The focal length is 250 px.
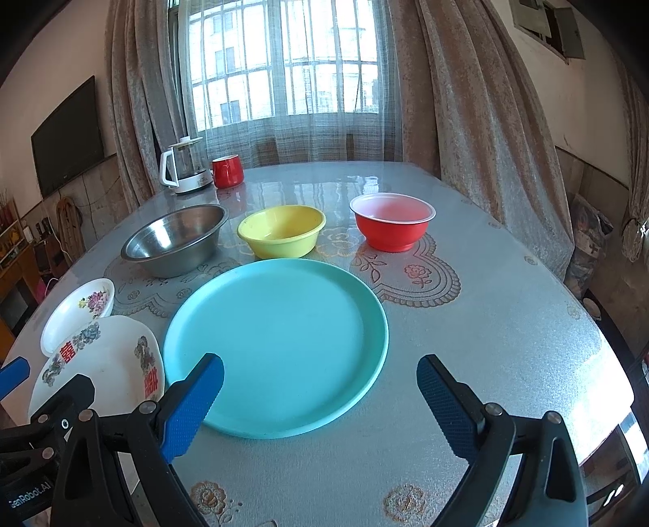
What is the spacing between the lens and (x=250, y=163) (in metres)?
1.065

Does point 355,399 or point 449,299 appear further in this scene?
point 449,299

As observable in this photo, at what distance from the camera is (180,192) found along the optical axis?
65.7 cm

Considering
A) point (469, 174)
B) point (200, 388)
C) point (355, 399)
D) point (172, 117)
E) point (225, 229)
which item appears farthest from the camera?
point (172, 117)

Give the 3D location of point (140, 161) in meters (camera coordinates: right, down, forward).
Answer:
(-0.928, -0.634, 0.941)

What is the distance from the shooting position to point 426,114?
77.5 centimetres

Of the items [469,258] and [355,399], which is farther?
[469,258]

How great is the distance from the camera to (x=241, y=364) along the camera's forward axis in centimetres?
19.5

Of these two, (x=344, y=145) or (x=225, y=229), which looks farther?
(x=344, y=145)

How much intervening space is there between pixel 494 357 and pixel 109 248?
0.710 meters

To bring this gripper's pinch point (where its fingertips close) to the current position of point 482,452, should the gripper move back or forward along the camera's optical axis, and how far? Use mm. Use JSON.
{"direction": "back", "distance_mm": 85}

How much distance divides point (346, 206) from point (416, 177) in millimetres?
341

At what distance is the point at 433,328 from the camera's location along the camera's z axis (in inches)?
8.46

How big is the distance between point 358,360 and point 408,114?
1018 millimetres

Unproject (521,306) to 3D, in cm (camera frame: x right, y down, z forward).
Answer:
(24.1, 2.7, 22.3)

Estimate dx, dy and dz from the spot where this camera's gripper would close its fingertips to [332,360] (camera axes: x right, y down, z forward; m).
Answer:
(0.010, 0.026, 0.065)

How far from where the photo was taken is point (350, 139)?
1.025 m

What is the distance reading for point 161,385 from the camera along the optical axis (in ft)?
0.445

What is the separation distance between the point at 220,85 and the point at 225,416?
4.544 feet

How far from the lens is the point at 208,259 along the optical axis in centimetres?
33.5

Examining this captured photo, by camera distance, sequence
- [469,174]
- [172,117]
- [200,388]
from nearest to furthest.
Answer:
[200,388], [469,174], [172,117]

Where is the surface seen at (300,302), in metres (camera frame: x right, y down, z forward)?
(-0.018, 0.020, 0.251)

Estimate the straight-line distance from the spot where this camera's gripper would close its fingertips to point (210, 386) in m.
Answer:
0.060

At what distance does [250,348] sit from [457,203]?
1.683ft

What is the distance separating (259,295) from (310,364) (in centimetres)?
10.3

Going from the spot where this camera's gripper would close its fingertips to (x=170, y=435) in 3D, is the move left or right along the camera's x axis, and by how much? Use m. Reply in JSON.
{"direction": "left", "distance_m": 0.048}

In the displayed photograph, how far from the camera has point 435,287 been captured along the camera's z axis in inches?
10.24
